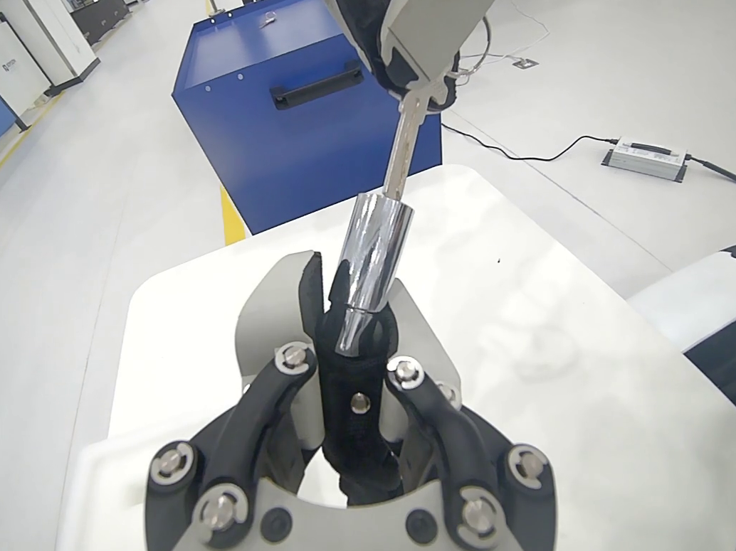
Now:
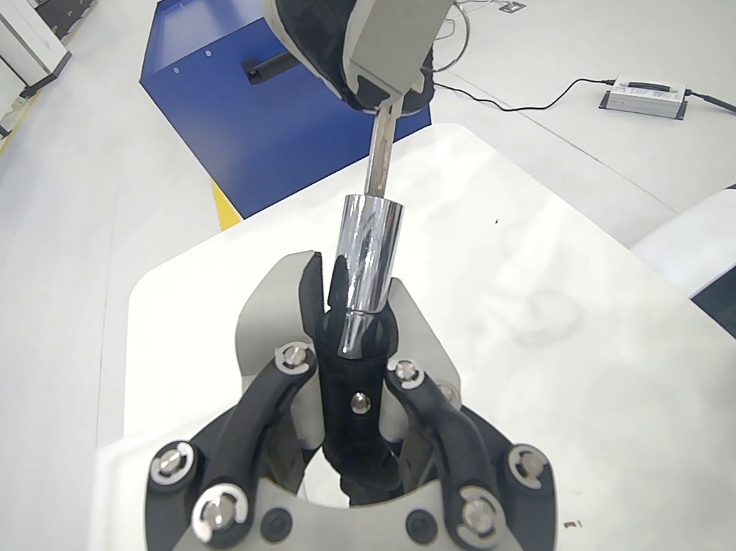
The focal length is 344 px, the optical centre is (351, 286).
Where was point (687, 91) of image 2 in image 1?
[687, 156]
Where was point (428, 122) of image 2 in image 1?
[439, 162]
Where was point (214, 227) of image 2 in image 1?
[220, 240]
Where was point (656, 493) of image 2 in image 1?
[642, 541]
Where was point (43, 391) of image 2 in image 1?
[24, 386]
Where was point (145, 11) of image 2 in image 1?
[179, 30]
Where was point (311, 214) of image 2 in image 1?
[320, 235]
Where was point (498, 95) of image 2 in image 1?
[506, 144]
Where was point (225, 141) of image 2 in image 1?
[244, 159]
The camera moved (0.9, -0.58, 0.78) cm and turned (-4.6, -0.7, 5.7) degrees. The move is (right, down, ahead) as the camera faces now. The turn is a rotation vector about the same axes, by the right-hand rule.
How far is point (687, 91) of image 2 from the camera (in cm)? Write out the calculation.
Match in image 1: (687, 156)
Lens distortion: too large to triangulate
Estimated depth ≈ 116.2 cm
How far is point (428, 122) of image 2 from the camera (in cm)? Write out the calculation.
Match in image 1: (439, 162)
Lens distortion: small
Corrected for the turn = (439, 162) rotated by (4.6, 0.7, -5.7) degrees = (432, 121)
Shift in x = 432 - 428 = 4 px, too small to triangulate
Estimated depth ≈ 63.1 cm
